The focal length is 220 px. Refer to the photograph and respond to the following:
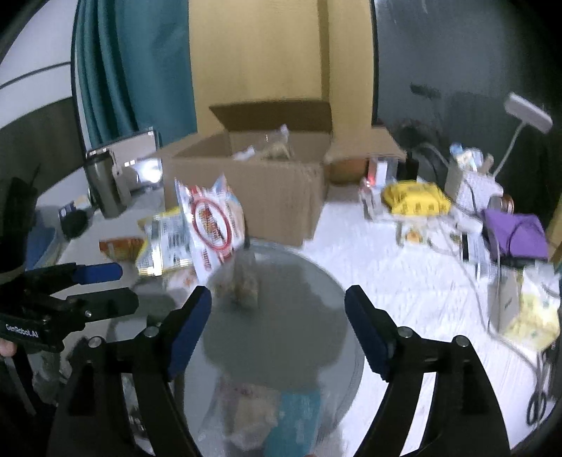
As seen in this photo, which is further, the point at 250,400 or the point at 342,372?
the point at 342,372

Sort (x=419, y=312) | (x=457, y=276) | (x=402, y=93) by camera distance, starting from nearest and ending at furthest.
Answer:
(x=419, y=312) → (x=457, y=276) → (x=402, y=93)

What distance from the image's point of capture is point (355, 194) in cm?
45.9

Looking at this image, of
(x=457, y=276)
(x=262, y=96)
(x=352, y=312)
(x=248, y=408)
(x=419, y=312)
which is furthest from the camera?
(x=262, y=96)

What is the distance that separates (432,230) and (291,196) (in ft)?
0.884

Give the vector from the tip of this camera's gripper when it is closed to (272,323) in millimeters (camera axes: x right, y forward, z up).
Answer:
(-6, 92, -66)

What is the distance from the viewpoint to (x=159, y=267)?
0.228m

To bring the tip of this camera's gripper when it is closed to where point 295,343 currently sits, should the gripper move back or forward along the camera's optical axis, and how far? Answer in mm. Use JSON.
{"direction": "forward", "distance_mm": 71}

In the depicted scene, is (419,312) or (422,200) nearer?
(419,312)

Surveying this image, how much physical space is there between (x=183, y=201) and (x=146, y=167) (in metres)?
0.405

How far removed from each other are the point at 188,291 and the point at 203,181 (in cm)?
16.7

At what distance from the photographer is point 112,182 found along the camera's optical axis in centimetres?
38.5

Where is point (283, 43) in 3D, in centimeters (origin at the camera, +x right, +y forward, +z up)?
(1.4, 36.0, 42.8)

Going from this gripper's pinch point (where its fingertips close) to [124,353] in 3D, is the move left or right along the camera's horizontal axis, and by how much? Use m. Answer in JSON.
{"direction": "left", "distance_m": 0.058}

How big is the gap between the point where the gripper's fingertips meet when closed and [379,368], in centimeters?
7.7

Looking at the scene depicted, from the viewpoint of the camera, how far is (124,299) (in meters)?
0.114

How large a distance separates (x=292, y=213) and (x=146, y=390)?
26.2 centimetres

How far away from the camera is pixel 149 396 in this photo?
0.134 feet

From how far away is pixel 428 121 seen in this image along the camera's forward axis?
56.5cm

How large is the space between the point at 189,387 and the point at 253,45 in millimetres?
595

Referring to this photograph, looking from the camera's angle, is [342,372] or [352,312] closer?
[352,312]

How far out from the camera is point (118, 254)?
0.247 meters

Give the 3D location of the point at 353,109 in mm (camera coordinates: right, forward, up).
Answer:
(157, 378, 248)

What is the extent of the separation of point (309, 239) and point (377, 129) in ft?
0.856

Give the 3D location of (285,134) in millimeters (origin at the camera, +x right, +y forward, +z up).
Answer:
(10, 279, 132)

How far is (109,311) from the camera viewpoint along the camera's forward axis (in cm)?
10.3

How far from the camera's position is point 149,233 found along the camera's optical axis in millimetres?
249
